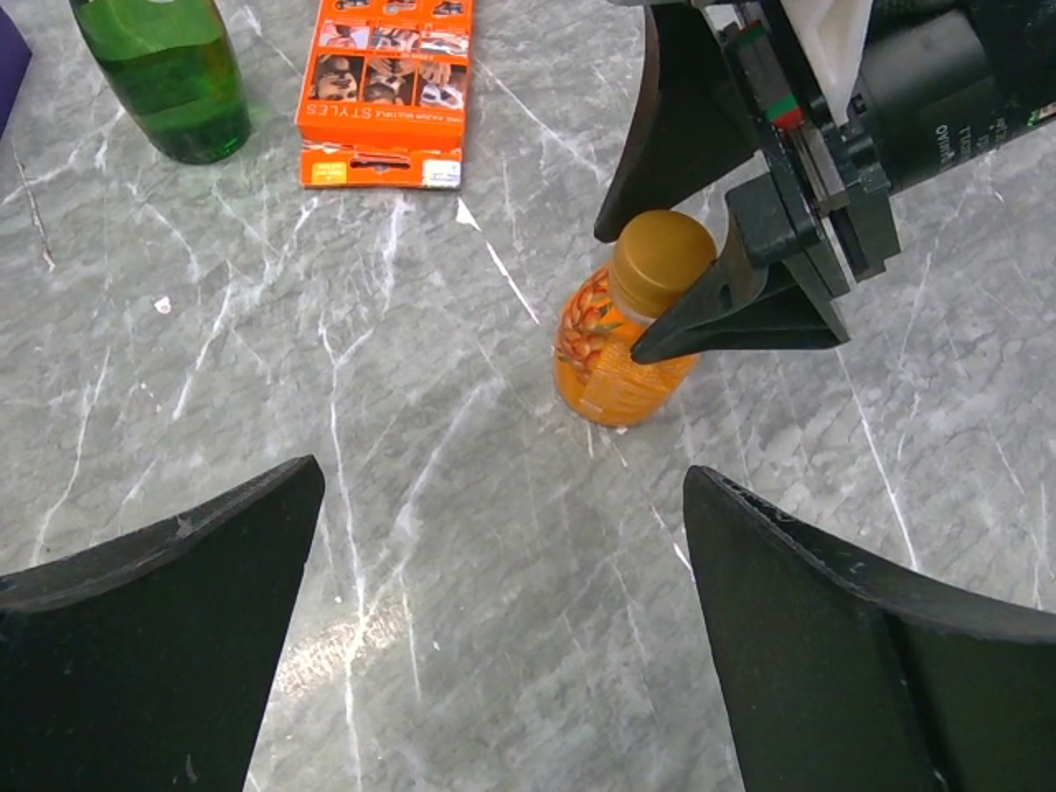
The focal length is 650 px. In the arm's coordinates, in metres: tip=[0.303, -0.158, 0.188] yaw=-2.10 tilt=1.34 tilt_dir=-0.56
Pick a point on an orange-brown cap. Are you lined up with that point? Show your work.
Orange-brown cap: at (665, 248)
Spot straight below the gripper: (480, 598)
Error right in the picture ≈ 0.063 m
Error up in the picture ≈ 0.112 m
Picture right, in the arm's axes = (cos(yaw), sin(yaw)) = (cos(-2.10), sin(-2.10)) = (-0.505, -0.863)
Picture up, in the arm's axes = (-sin(yaw), cos(yaw)) = (0.863, -0.505)
Move = error right × picture right + error up × picture up = 0.063 × (-0.505, -0.863) + 0.112 × (0.863, -0.505) = (0.065, -0.111) m
Goal = tip + move = (0.303, -0.158) + (0.065, -0.111) = (0.368, -0.269) m
Distance to move = √(0.065² + (-0.111)²) = 0.129 m
Lined up (within 0.02 m)? 0.129 ≥ 0.02, so no
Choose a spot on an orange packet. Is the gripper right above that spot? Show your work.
Orange packet: at (386, 75)
Spot straight below the gripper: (480, 598)
Error right in the picture ≈ -0.072 m
Error up in the picture ≈ 0.305 m
Picture right, in the arm's axes = (cos(yaw), sin(yaw)) = (cos(-2.10), sin(-2.10)) = (-0.505, -0.863)
Picture up, in the arm's axes = (-sin(yaw), cos(yaw)) = (0.863, -0.505)
Move = error right × picture right + error up × picture up = -0.072 × (-0.505, -0.863) + 0.305 × (0.863, -0.505) = (0.300, -0.092) m
Goal = tip + move = (0.303, -0.158) + (0.300, -0.092) = (0.603, -0.250) m
Distance to move = √(0.300² + (-0.092)²) = 0.314 m
Lined up (within 0.02 m)? 0.314 ≥ 0.02, so no
